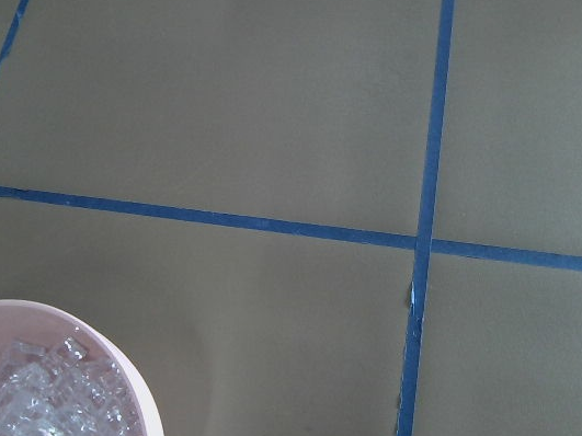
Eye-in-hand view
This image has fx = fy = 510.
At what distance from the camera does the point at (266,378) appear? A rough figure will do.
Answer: 36 cm
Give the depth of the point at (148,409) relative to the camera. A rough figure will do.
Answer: 29 cm
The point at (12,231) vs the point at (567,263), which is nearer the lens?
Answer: The point at (567,263)
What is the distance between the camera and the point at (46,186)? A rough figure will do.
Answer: 43 cm
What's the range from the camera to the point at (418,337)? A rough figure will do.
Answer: 35 cm
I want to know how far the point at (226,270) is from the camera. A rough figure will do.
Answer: 39 cm
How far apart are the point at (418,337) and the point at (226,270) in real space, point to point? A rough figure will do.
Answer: 15 cm
